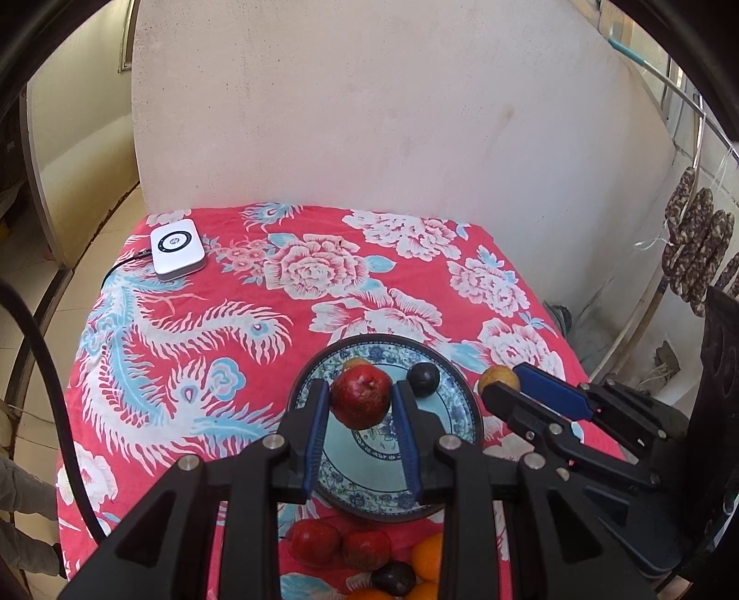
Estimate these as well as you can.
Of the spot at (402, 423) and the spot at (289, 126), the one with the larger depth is the spot at (289, 126).
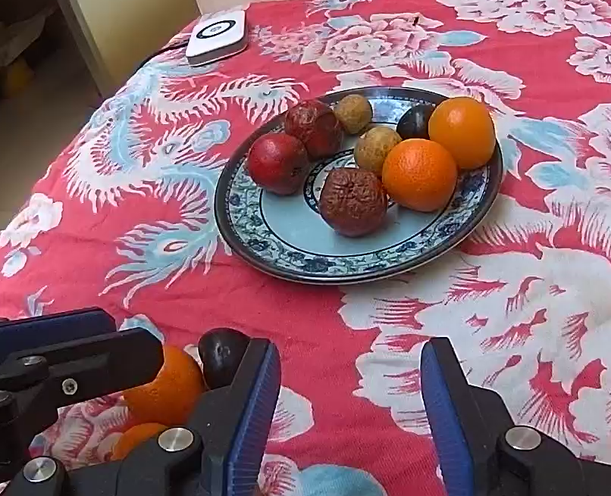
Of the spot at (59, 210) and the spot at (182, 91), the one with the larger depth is the spot at (182, 91).
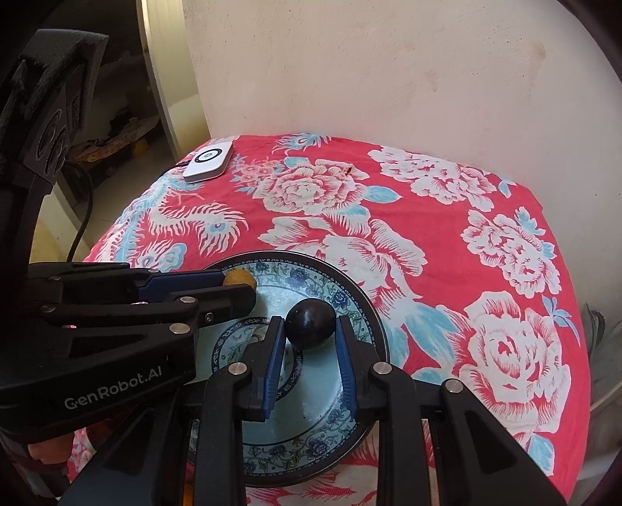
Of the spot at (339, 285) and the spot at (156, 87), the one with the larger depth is the spot at (156, 87).
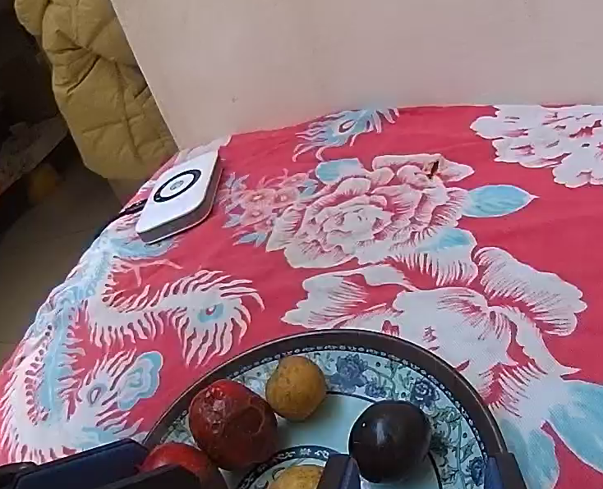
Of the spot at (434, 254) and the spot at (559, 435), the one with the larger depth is the spot at (434, 254).
